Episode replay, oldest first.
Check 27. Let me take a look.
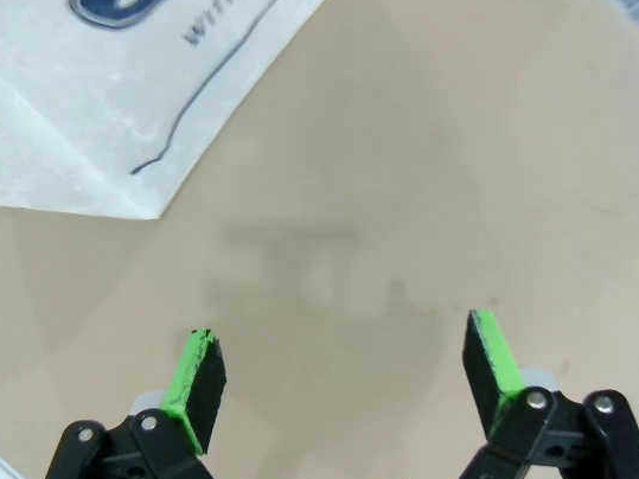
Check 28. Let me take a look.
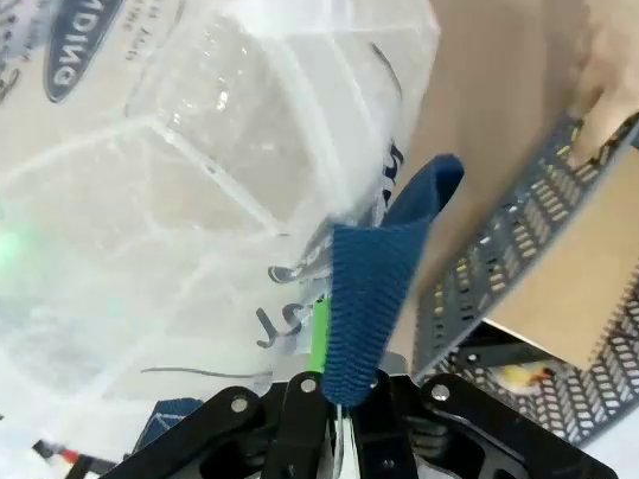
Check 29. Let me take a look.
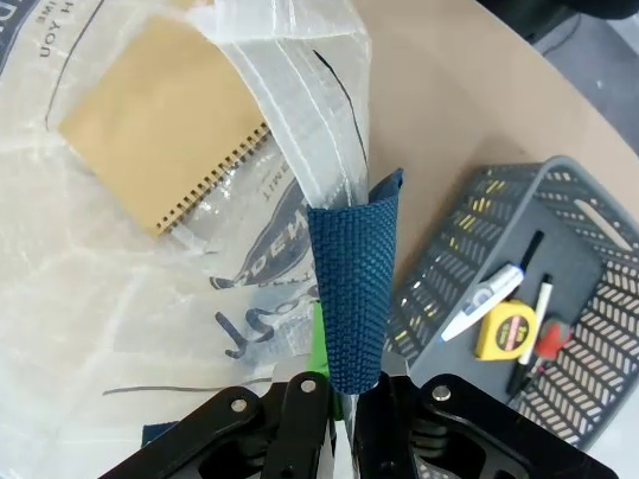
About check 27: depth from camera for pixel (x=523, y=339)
About 10.1 in from the camera.

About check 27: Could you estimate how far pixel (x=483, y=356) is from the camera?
I'd say 4.4 in.

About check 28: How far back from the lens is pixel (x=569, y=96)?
Close to 12.5 in.

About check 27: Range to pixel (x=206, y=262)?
Maybe 9.5 in.

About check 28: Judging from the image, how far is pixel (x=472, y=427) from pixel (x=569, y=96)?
I get 13.3 in.

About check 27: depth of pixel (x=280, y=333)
9.6 in.

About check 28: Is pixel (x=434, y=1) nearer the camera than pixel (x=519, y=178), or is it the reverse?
Pixel (x=434, y=1) is the nearer one.

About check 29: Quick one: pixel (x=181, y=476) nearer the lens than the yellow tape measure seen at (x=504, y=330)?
yes

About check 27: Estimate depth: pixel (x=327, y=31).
10.1 in from the camera.

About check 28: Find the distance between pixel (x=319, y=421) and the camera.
I'd estimate 3.7 in.

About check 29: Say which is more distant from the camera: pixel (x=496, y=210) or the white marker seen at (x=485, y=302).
I think the white marker seen at (x=485, y=302).

